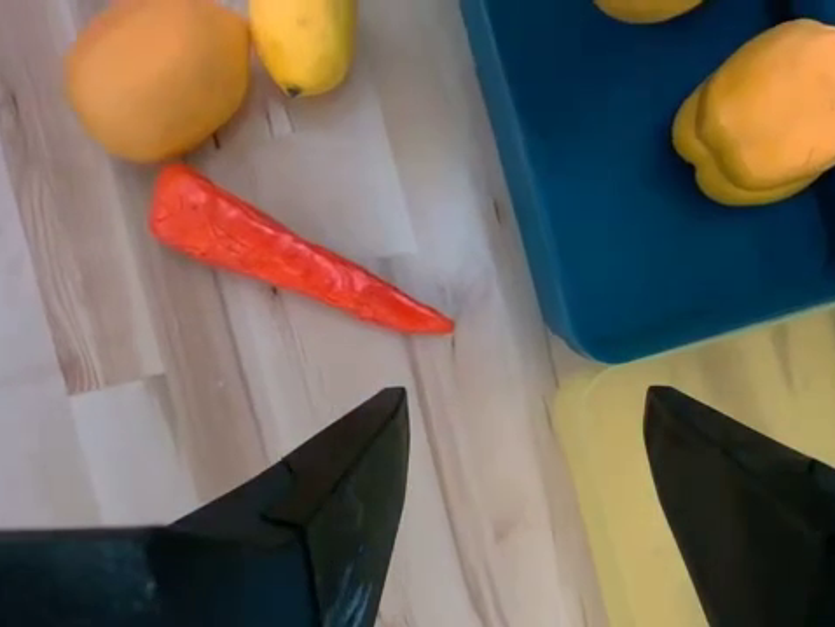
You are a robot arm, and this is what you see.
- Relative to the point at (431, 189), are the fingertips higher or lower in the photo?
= lower
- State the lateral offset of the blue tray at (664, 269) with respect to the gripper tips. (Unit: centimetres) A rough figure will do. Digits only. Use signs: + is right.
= 9
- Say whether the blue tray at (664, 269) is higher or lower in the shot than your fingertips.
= higher
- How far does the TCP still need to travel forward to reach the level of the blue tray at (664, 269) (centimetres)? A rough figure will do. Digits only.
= 20
